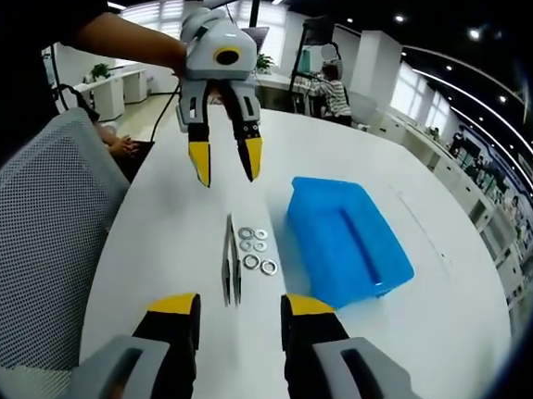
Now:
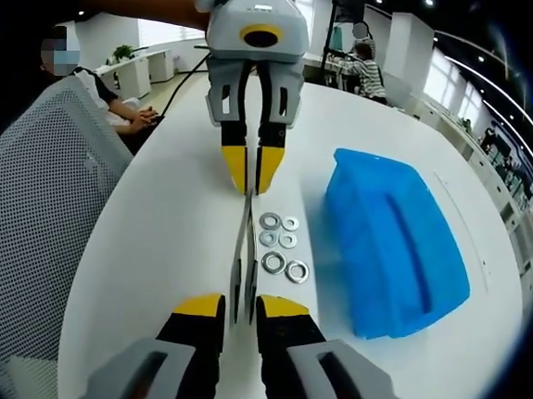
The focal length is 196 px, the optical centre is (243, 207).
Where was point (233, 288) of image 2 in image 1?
[224, 280]
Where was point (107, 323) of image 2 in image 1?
[128, 317]
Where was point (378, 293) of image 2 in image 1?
[326, 274]
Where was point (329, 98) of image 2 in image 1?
[293, 124]
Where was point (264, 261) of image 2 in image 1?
[244, 261]
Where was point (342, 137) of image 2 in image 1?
[305, 159]
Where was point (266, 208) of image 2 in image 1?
[242, 224]
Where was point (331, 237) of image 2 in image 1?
[292, 243]
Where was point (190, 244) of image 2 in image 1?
[189, 252]
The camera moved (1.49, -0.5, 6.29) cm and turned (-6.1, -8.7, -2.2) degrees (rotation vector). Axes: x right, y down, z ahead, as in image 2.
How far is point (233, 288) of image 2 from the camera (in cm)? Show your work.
Match in image 1: (224, 280)
Lens distortion: too large to triangulate
Depth by eye ≈ 13.3 cm
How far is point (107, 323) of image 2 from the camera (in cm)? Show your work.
Match in image 1: (128, 317)
Lens distortion: too large to triangulate
Depth by eye ≈ 10.3 cm
